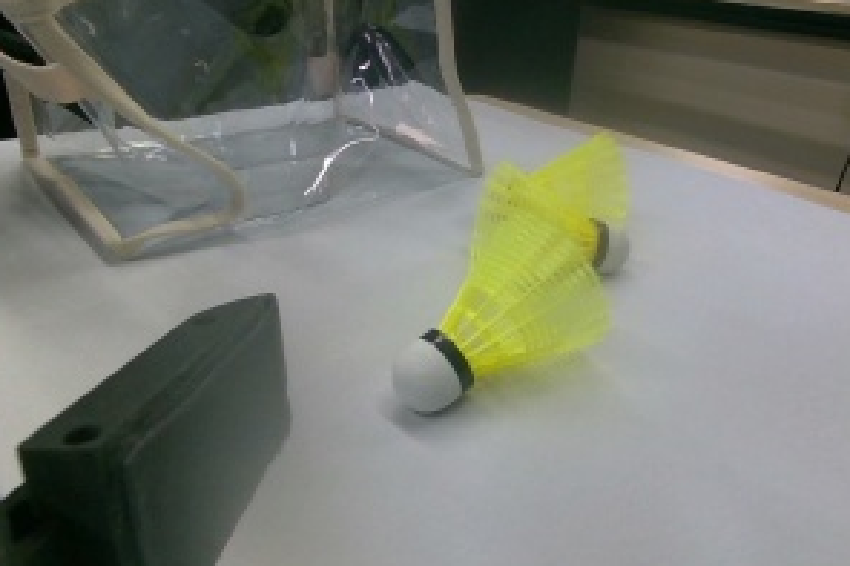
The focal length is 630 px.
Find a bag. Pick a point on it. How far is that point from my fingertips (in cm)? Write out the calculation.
Where the fingertips would meet: pixel (570, 322), depth: about 11.2 cm
Bag: pixel (242, 96), depth: about 33.0 cm
Ahead = object depth - fingertip depth = 33.0 - 11.2 = 21.8 cm
Right of the fingertips: about -15.7 cm
Down from the fingertips: about -10.4 cm
Distance = sqrt(ahead^2 + right^2 + down^2) = sqrt(21.8^2 + (-15.7)^2 + (-10.4)^2) = 28.8 cm
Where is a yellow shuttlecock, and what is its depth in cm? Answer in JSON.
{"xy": [524, 317], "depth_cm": 23.0}
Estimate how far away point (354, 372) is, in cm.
24.9
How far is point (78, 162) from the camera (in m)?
0.429
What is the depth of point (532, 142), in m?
0.543
